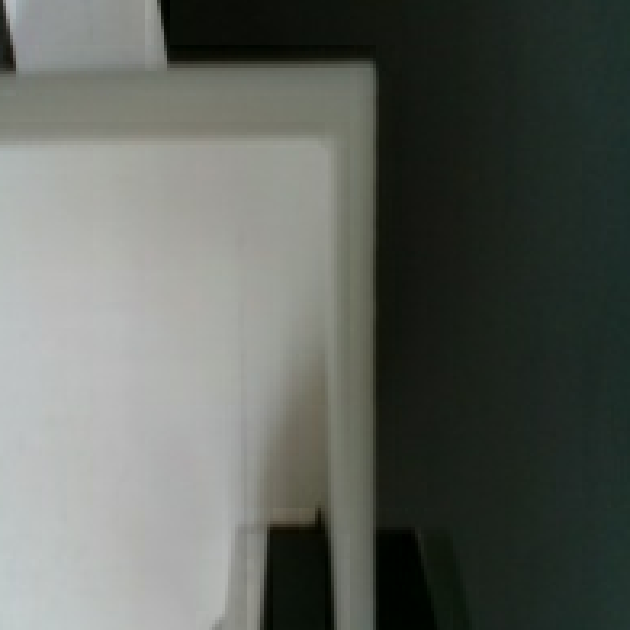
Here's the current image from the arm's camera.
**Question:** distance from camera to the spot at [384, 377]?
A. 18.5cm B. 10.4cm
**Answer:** A

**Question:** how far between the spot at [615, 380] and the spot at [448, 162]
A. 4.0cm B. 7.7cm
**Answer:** B

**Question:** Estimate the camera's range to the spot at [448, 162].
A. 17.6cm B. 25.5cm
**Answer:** A

